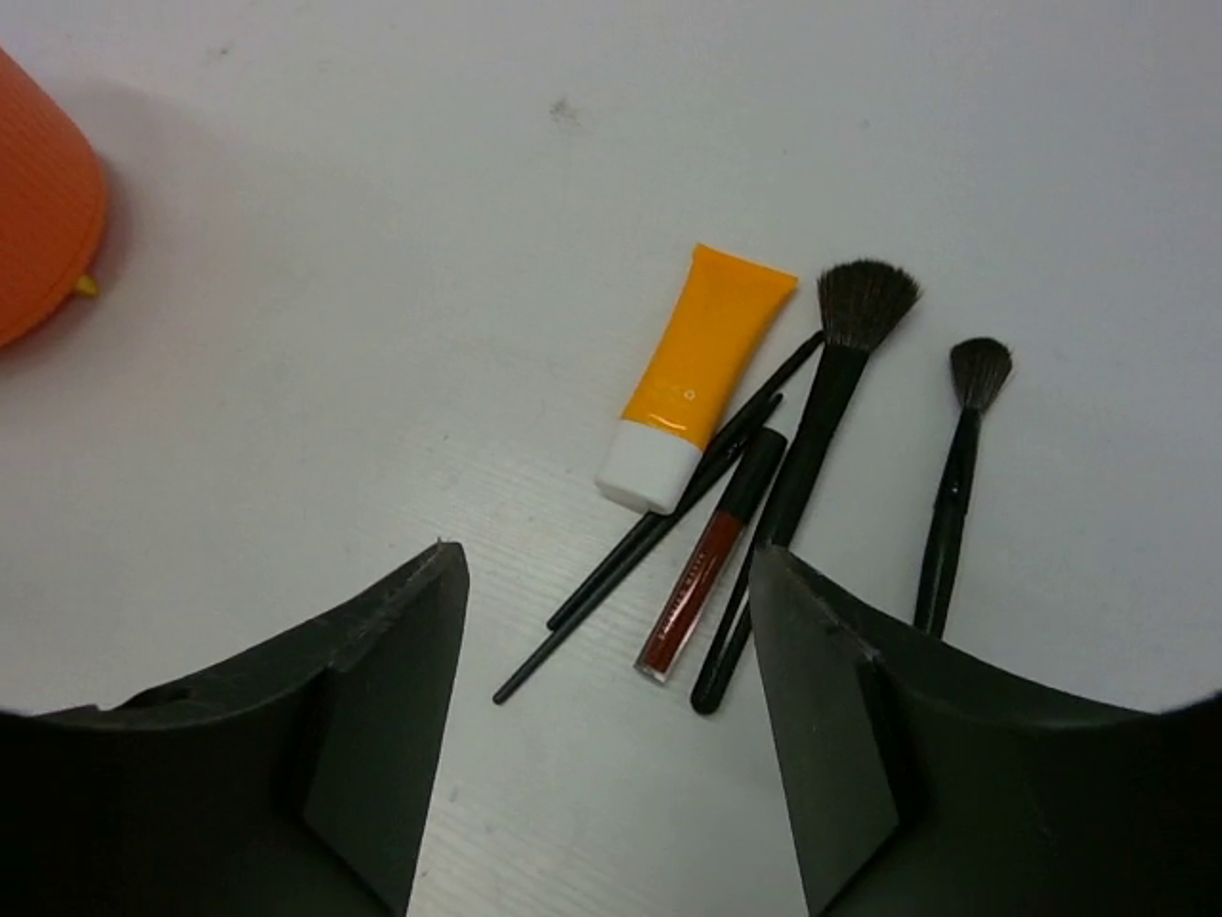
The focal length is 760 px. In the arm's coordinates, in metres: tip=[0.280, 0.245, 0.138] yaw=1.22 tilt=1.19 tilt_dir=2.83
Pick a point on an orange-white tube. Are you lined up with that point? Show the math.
Orange-white tube: pixel (732, 297)
Spot straight below the gripper: (644, 633)
Error right in the image ≈ 0.039 m
Error up in the image ≈ 0.132 m
Image right, in the arm's axes = (cos(yaw), sin(yaw)) = (cos(1.22), sin(1.22)) = (0.344, 0.939)
Image up, in the arm's axes = (-sin(yaw), cos(yaw)) = (-0.939, 0.344)
Move = error right × image right + error up × image up = 0.039 × (0.344, 0.939) + 0.132 × (-0.939, 0.344) = (-0.111, 0.082) m
Goal = tip + move = (0.280, 0.245) + (-0.111, 0.082) = (0.169, 0.327) m
Length of the move = √((-0.111)² + 0.082²) = 0.138 m
Lined up (within 0.02 m)? 0.138 ≥ 0.02, so no
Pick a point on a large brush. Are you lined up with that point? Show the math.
Large brush: pixel (867, 297)
Spot straight below the gripper: (644, 633)
Error right in the image ≈ 0.092 m
Error up in the image ≈ 0.129 m
Image right, in the arm's axes = (cos(yaw), sin(yaw)) = (cos(1.22), sin(1.22)) = (0.344, 0.939)
Image up, in the arm's axes = (-sin(yaw), cos(yaw)) = (-0.939, 0.344)
Move = error right × image right + error up × image up = 0.092 × (0.344, 0.939) + 0.129 × (-0.939, 0.344) = (-0.089, 0.131) m
Goal = tip + move = (0.280, 0.245) + (-0.089, 0.131) = (0.191, 0.376) m
Length of the move = √((-0.089)² + 0.131²) = 0.158 m
Lined up (within 0.02 m)? 0.158 ≥ 0.02, so no
